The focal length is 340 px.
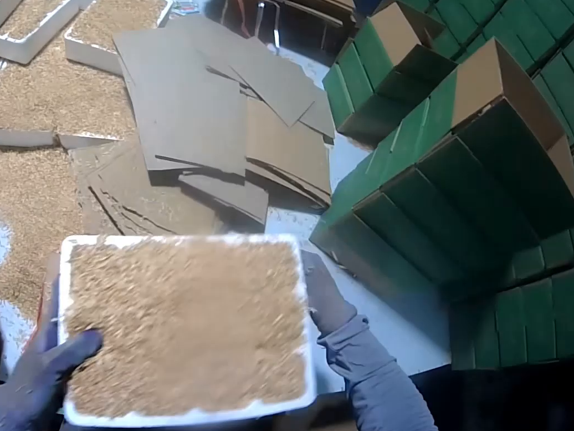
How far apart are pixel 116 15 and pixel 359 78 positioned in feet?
2.10

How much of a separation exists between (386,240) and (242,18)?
693mm

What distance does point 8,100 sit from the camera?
0.49 meters

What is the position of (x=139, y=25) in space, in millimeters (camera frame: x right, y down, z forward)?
(-310, -423, 614)

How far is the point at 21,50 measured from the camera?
49.6 cm

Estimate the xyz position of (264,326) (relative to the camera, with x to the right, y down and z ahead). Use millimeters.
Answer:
(-19, 106, 312)

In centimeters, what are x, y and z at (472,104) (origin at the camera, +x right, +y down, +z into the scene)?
(24.6, -13.3, 37.3)

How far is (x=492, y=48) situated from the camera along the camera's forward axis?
1.341ft

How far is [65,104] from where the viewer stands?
1.801 ft

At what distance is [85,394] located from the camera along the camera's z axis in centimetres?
22.9

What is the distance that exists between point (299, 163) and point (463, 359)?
70.1cm

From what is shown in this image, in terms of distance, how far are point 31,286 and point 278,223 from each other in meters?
0.53

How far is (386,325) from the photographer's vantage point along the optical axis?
2.626 feet

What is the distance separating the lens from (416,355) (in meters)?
0.80

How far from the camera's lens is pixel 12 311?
0.45 m

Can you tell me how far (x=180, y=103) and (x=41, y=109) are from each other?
0.29 m

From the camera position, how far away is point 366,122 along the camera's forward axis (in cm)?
90.9
